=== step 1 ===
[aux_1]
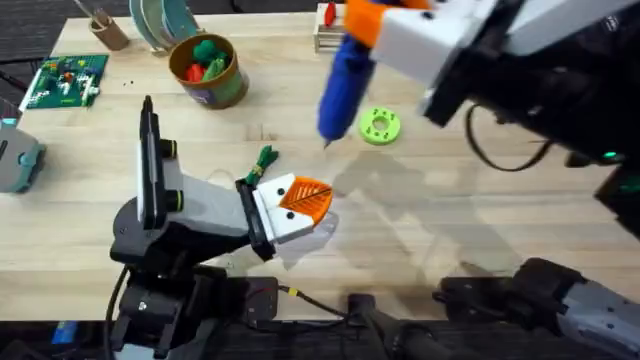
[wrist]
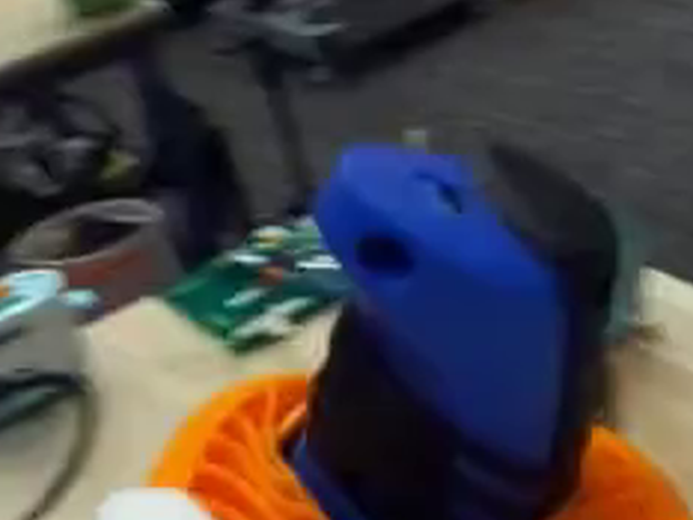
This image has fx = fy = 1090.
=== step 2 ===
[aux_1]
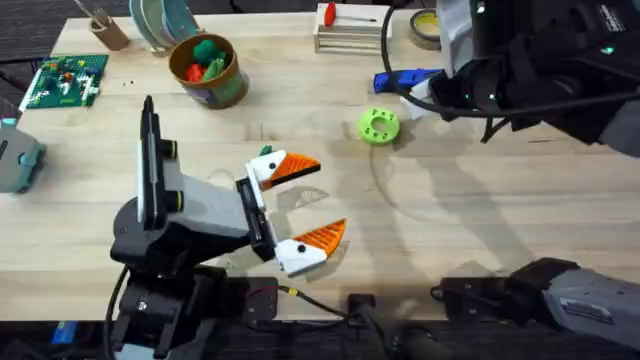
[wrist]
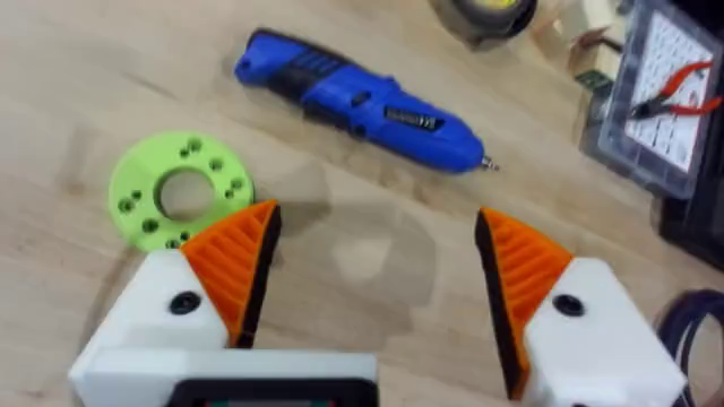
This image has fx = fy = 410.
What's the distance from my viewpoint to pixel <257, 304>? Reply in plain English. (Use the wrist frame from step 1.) Close to 956 millimetres.
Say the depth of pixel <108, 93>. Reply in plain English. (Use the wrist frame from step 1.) I'd estimate 4199 millimetres.
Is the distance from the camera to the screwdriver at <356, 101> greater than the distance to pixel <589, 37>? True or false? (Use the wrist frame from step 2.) false
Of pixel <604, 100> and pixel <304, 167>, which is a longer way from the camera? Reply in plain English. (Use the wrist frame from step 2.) Pixel <604, 100>, it's more distant.
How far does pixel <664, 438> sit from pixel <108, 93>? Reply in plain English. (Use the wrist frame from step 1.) Best guess: 3737 millimetres.
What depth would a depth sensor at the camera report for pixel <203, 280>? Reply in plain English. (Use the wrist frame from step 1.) Approximately 1016 millimetres.
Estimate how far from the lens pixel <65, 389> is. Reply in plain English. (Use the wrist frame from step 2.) It's 260 millimetres away.
